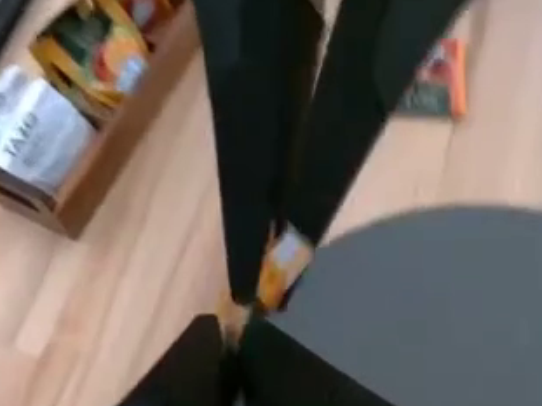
The actual distance between point column 377, row 28 and point column 532, row 284 is close to 36.5 centimeters.
Point column 377, row 28 sits 8.3 centimeters from the camera.
Relative to the camera, point column 115, row 218 sits at a depth of 42.0 centimeters.
Relative to the camera, point column 110, row 96 sits at a depth of 42.4 centimeters.
The z-distance from the camera to point column 501, row 326 is 38.8 centimeters.
